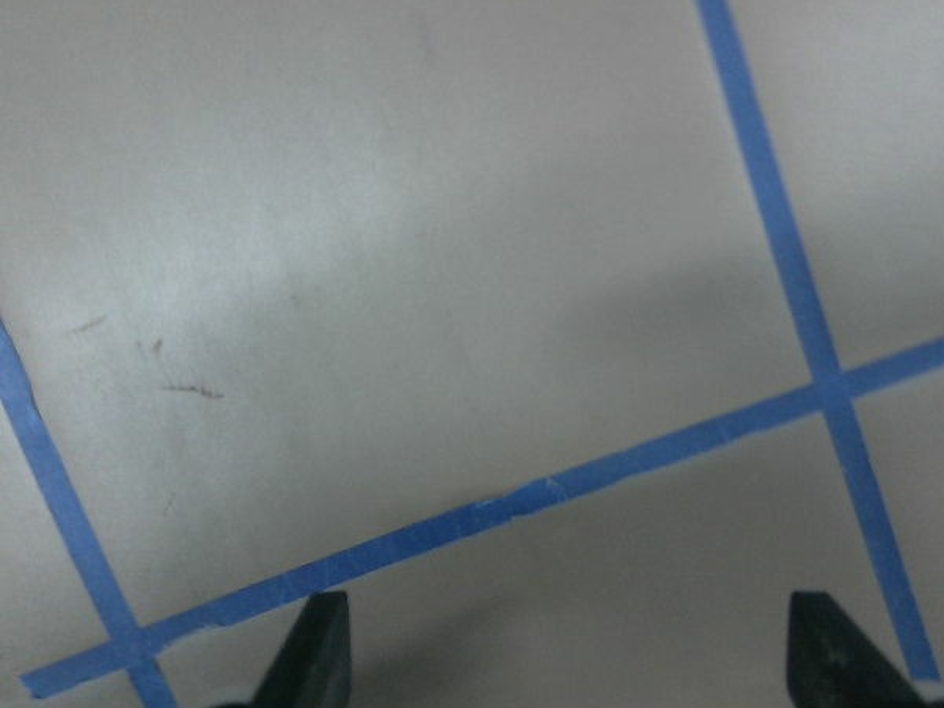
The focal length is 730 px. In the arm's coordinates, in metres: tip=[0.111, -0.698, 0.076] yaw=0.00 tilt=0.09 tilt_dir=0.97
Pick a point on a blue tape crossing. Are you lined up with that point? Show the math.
Blue tape crossing: at (826, 388)
Where the gripper would land: (536, 519)
Error right in the picture: about 0.094 m
Error up in the picture: about 0.041 m
Picture right, in the arm's axes = (cos(yaw), sin(yaw)) = (cos(0.00), sin(0.00)) = (1.000, 0.000)
Picture up, in the arm's axes = (-sin(yaw), cos(yaw)) = (0.000, 1.000)
Move = error right * picture right + error up * picture up = 0.094 * (1.000, 0.000) + 0.041 * (0.000, 1.000) = (0.094, 0.041) m
New position = tip + move = (0.111, -0.698) + (0.094, 0.041) = (0.205, -0.657) m
Length of the move = sqrt(0.094^2 + 0.041^2) = 0.103 m
Lined up (within 0.02 m)? 0.103 >= 0.02, so no
